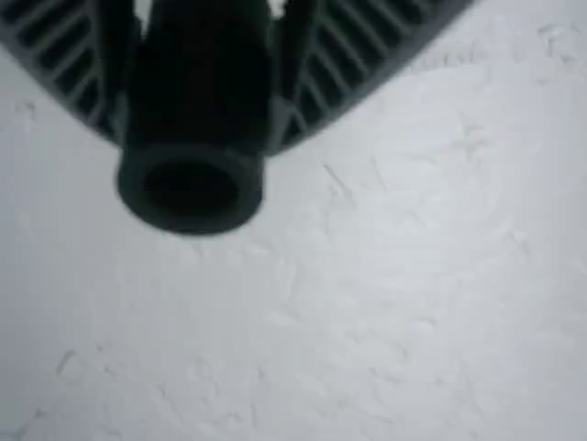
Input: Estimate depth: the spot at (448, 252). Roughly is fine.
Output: 21 centimetres
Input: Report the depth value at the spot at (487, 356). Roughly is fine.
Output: 21 centimetres
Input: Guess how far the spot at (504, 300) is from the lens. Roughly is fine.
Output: 21 centimetres
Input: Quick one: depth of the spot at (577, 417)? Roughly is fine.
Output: 20 centimetres
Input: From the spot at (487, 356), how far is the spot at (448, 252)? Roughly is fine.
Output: 5 centimetres
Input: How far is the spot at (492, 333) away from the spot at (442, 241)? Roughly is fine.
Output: 5 centimetres
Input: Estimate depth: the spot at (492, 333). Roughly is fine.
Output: 21 centimetres
